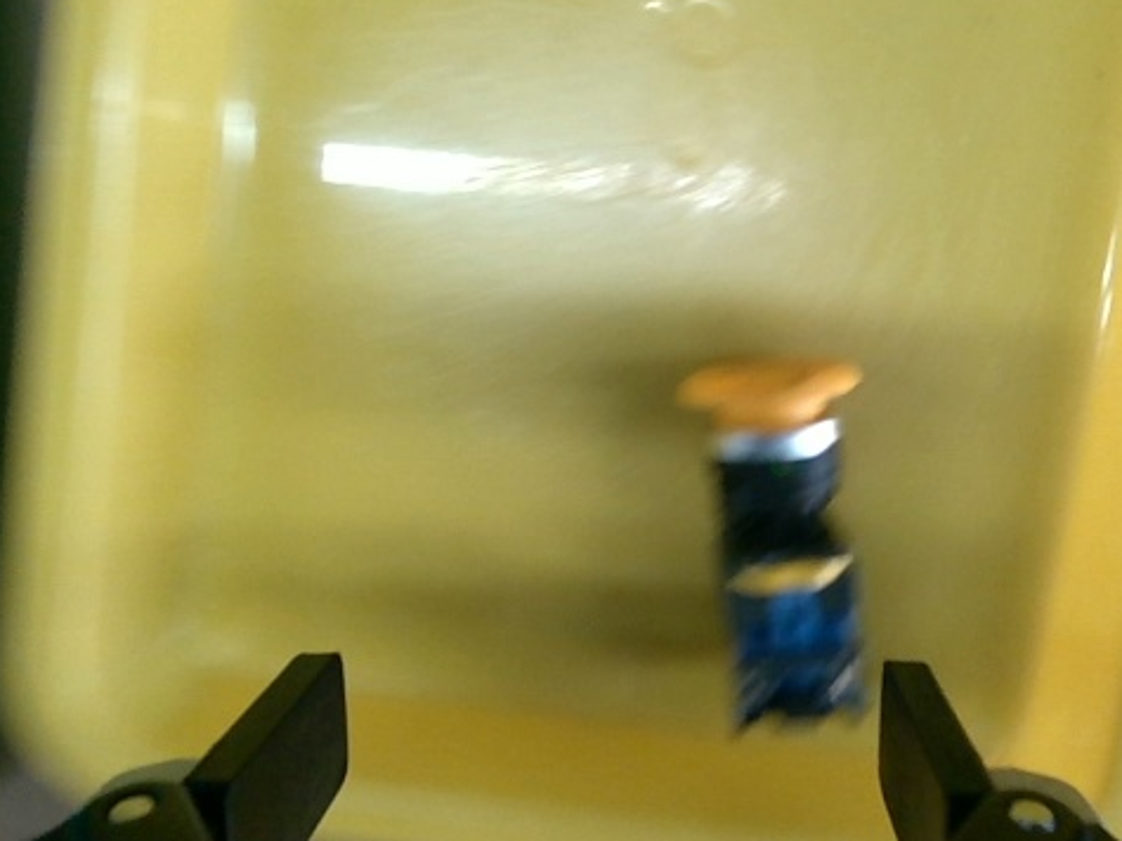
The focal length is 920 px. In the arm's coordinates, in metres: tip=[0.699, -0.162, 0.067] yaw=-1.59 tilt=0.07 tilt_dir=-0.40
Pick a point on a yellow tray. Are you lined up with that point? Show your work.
Yellow tray: at (478, 109)
Where the gripper would land: (629, 573)
Error right in the picture ≈ -0.035 m
Error up in the picture ≈ 0.115 m
Picture right, in the arm's axes = (cos(yaw), sin(yaw)) = (cos(-1.59), sin(-1.59)) = (-0.019, -1.000)
Picture up, in the arm's axes = (-sin(yaw), cos(yaw)) = (1.000, -0.019)
Move = error right × picture right + error up × picture up = -0.035 × (-0.019, -1.000) + 0.115 × (1.000, -0.019) = (0.116, 0.033) m
Goal = tip + move = (0.699, -0.162) + (0.116, 0.033) = (0.815, -0.129) m
Length of the move = √(0.116² + 0.033²) = 0.121 m
Lined up (within 0.02 m)? 0.121 ≥ 0.02, so no
